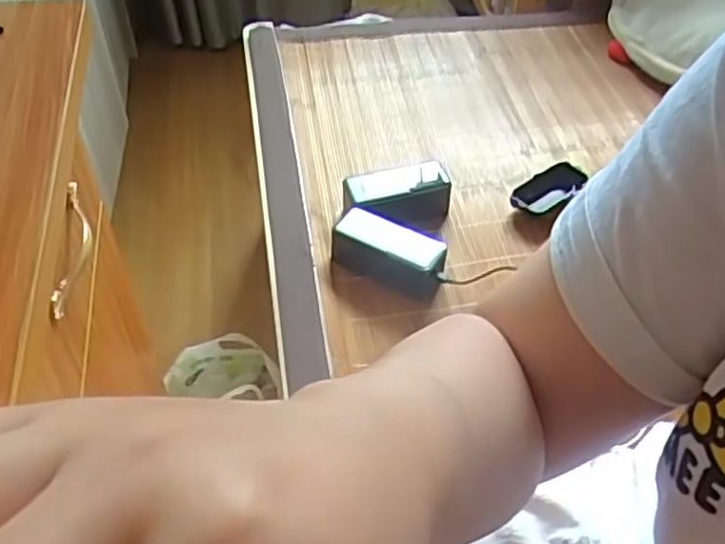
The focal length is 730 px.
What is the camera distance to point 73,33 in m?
0.559

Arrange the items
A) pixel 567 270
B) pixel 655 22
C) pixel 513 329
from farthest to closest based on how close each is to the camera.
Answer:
pixel 655 22 → pixel 513 329 → pixel 567 270

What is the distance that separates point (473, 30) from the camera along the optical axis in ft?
3.762

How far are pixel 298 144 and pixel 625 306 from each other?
0.697 meters

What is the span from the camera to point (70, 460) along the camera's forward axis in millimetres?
122

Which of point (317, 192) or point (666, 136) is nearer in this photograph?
point (666, 136)

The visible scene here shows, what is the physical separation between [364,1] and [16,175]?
140.0 cm

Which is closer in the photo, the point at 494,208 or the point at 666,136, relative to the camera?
the point at 666,136

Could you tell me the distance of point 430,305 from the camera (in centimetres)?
81.9

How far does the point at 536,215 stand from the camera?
88.1cm

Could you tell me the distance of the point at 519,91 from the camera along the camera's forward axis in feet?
3.533

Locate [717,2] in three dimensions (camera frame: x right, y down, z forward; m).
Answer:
(0.541, -0.410, 1.077)

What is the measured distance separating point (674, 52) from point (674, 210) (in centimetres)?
88.7

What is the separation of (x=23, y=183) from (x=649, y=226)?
1.099 feet

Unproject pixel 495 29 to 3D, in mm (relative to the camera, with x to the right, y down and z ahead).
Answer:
(217, -395, 1166)

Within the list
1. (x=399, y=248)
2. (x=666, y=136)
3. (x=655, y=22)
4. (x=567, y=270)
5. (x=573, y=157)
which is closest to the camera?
(x=666, y=136)

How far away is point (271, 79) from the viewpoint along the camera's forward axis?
46.74 inches

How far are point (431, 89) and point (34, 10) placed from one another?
592 mm

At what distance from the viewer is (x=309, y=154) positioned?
0.953m

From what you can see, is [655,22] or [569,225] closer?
[569,225]

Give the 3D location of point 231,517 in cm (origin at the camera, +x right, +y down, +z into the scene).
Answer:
(-2.0, 3.7, 11.2)

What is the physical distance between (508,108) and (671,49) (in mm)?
256

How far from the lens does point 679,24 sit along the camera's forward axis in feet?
3.474
